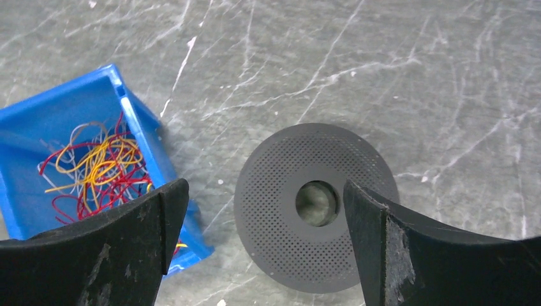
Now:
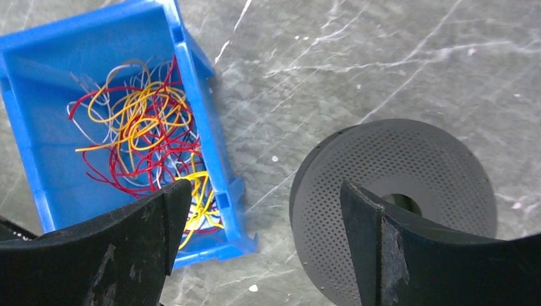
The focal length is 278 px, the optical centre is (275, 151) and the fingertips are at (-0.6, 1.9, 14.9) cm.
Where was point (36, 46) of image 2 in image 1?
[12, 119]
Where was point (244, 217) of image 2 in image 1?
[203, 237]
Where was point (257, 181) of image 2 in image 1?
[209, 203]
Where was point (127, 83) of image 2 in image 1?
[89, 142]
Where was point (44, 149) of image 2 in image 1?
[18, 197]
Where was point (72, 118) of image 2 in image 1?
[42, 173]
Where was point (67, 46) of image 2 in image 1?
[36, 118]
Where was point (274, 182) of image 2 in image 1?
[223, 201]
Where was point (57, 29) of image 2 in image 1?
[27, 104]
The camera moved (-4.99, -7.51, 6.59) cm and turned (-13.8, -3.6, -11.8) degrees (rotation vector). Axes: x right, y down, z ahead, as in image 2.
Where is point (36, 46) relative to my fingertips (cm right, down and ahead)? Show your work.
Match in image 1: (12, 119)
Lens distortion: small
With the camera's turn undone = (12, 119) rotated by (13.8, 3.6, 11.8) degrees = (43, -2)
Parallax in y = -2 - 46 = -48 px
Pixels from centre = -2 - 151 = -153 px
Depth = (focal length · move down - pixels from centre · move ahead) / parallax = (278 · (-7.51) - (-153) · 6.59) / (-48) = (-2087.78 - (-1008.27)) / (-48) = -1079.51 / (-48) = 22.5 cm
Right of the camera ≈ -19.6 cm
Down from the camera ≈ -8.7 cm
Offset = (right, down, depth) - fingertips = (-19.6, -8.7, 22.5) - (-0.6, 1.9, 14.9) = (-19.0, -10.6, 7.6) cm
Would the fingertips close on that exact spot? no
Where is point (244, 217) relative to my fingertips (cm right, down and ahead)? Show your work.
Match in image 1: (203, 237)
Lens distortion: small
With the camera's turn undone = (203, 237) rotated by (13.8, 3.6, 11.8) degrees = (215, 153)
Parallax in y = 153 - 217 = -64 px
Pixels from centre = 153 - 151 = 2 px
Depth = (focal length · move down - pixels from centre · move ahead) / parallax = (278 · (-7.51) - 2 · 6.59) / (-64) = (-2087.78 - 13.18) / (-64) = -2100.96 / (-64) = 32.8 cm
Right of the camera = (x - centre x) · depth / focal length = (244 - 275) · 32.8 / 278 = -3.7 cm
Down from the camera = (y - centre y) · depth / focal length = (217 - 151) · 32.8 / 278 = 7.8 cm
Offset = (right, down, depth) - fingertips = (-3.7, 7.8, 32.8) - (-0.6, 1.9, 14.9) = (-3.1, 5.9, 17.9) cm
Would the fingertips close on that exact spot? no
